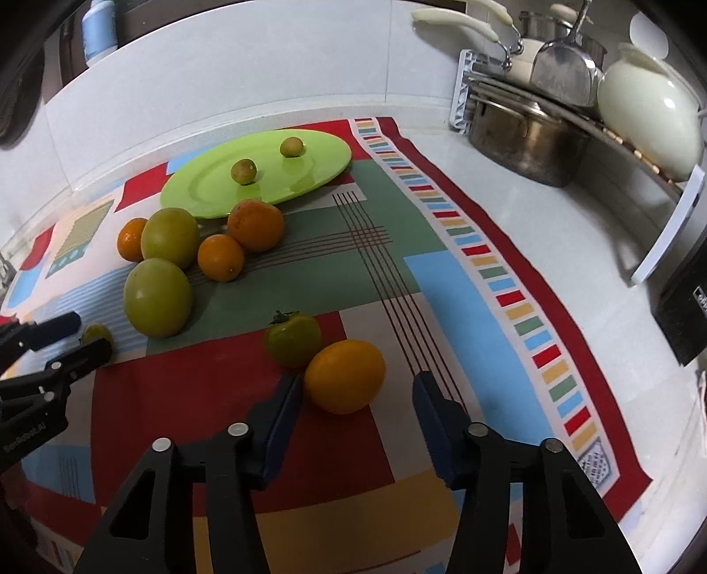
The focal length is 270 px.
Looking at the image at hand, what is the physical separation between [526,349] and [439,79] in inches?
18.24

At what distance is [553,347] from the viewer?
14.7 centimetres

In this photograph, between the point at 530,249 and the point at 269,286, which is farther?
the point at 530,249

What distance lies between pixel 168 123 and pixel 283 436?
457 millimetres

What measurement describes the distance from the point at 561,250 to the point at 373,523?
27.6 cm

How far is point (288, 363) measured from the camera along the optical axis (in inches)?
5.10

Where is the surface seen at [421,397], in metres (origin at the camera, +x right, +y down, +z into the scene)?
(0.025, 0.036, 0.099)

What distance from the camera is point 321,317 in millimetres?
159

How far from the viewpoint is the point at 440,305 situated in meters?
0.17

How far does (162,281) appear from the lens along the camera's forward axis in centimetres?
12.7

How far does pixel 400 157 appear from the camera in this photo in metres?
0.30

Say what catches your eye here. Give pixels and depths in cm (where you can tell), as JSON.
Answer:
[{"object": "steel pot", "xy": [526, 141], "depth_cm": 27.0}, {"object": "white tiled wall", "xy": [265, 58]}, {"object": "dish rack", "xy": [575, 106]}, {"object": "orange fruit", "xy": [345, 375], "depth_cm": 11.1}, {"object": "green plate", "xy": [212, 186], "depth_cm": 25.3}]

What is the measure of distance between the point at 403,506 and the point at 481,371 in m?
0.08

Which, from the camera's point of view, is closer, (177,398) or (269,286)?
(177,398)

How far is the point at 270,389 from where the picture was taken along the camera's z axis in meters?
0.13

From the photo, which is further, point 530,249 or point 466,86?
point 466,86

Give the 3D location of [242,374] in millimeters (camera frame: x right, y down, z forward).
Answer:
(-63, 39, 135)

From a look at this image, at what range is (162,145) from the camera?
0.29 metres
